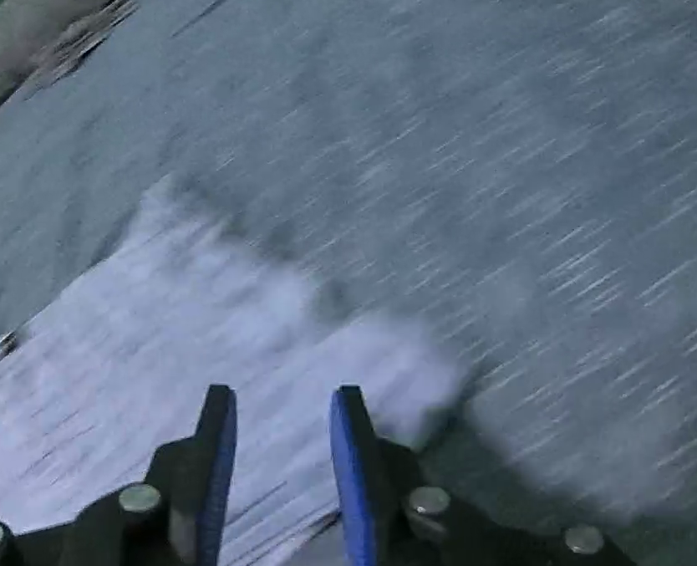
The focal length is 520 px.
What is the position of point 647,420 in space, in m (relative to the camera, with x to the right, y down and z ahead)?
(0.082, 0.037, 0.120)

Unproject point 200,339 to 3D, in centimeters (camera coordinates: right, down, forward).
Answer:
(-6.6, 2.5, 22.3)

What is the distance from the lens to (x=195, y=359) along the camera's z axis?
0.721 ft

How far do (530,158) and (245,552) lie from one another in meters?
0.180

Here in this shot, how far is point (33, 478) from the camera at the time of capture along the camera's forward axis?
0.783 feet

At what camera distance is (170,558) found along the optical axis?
0.065 m

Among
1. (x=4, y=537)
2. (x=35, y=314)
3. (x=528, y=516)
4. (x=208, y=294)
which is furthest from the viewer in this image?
(x=35, y=314)

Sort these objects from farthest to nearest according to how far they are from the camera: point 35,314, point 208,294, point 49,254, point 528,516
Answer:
point 49,254, point 35,314, point 208,294, point 528,516

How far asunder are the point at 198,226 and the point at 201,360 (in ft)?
0.294

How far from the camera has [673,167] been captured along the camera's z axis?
5.86 inches

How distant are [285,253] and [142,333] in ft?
0.270

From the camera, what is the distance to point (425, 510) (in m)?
0.076

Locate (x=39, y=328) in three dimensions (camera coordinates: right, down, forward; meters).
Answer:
(-0.196, 0.031, 0.286)

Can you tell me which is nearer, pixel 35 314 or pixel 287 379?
pixel 287 379

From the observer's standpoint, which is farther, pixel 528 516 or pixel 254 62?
pixel 254 62

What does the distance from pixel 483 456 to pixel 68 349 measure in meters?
0.234

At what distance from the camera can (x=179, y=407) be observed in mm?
212

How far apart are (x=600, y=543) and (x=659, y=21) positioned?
214 millimetres

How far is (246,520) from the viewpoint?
0.554ft

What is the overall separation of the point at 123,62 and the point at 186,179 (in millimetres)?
316

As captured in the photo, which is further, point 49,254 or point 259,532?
point 49,254

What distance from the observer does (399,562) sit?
0.067m

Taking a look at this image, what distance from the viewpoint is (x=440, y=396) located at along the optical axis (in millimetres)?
160
